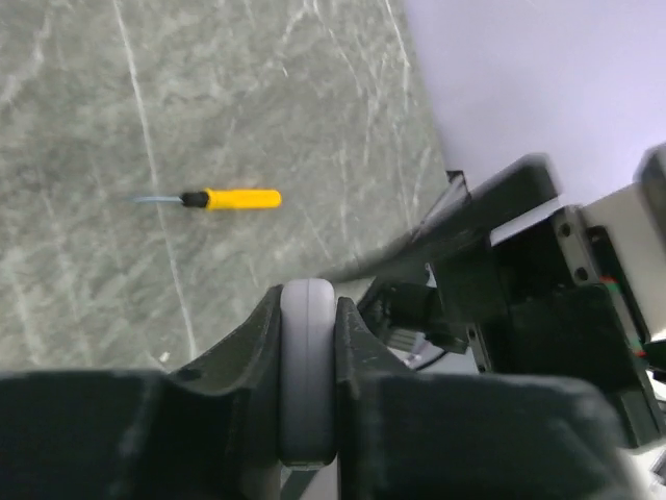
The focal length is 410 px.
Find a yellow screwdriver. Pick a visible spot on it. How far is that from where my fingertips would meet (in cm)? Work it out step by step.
Where the fingertips would meet: pixel (315, 301), depth ≈ 14.9 cm
Yellow screwdriver: pixel (209, 198), depth ≈ 33.6 cm
Ahead = object depth − fingertip depth = 33.6 − 14.9 = 18.7 cm
Right of the fingertips ≈ -9.5 cm
Down from the fingertips ≈ -6.2 cm
Total distance = √(ahead² + right² + down²) = √(18.7² + (-9.5)² + (-6.2)²) = 21.9 cm
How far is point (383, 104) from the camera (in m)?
0.535
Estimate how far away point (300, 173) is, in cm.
43.2
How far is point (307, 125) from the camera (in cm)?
43.4
